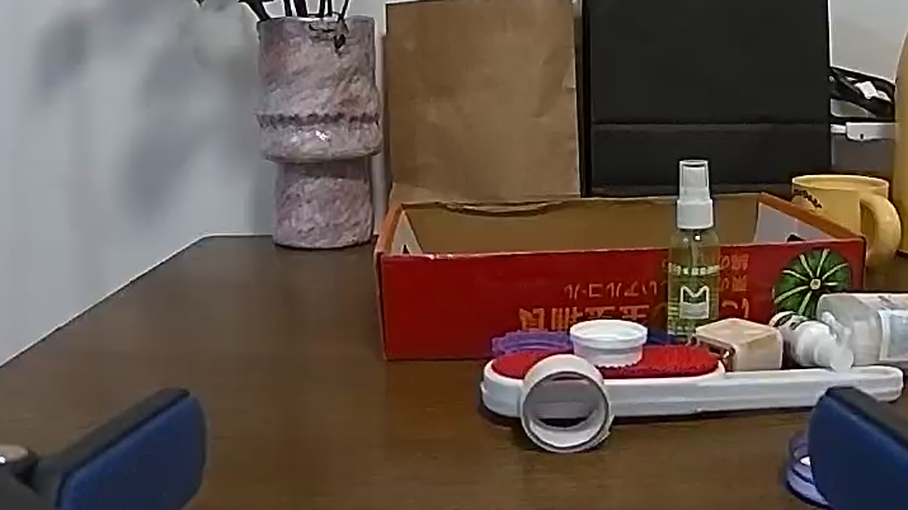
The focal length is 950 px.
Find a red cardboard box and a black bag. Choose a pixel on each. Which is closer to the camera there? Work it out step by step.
Red cardboard box: pixel (517, 307), depth ≈ 60.4 cm
Black bag: pixel (704, 60), depth ≈ 95.4 cm
Depths: 60.4 < 95.4
Closer: red cardboard box
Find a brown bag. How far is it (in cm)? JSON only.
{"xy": [481, 98], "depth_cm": 100.5}
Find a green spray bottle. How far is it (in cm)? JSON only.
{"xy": [695, 263], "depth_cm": 57.3}
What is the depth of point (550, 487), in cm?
42.2
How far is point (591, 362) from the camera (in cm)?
49.4
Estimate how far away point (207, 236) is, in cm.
104.4
